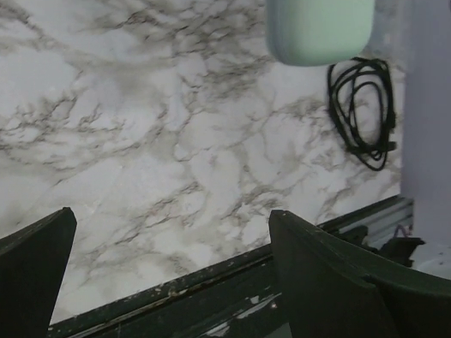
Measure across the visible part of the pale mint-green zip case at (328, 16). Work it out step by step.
Real size ≈ 7.1 cm
Endpoints: (267, 16), (372, 16)
Size in pixels = 372 - 267 = 105 px
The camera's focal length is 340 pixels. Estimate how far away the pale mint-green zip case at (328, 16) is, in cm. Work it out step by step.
Distance = focal length * real size / size in pixels = 340 * 7.1 / 105 = 23.0 cm
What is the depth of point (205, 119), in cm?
42.0
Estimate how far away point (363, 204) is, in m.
0.672
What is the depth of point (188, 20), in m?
0.390
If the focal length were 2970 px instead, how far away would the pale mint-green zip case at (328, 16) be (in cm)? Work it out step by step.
Distance = focal length * real size / size in pixels = 2970 * 7.1 / 105 = 200.8 cm
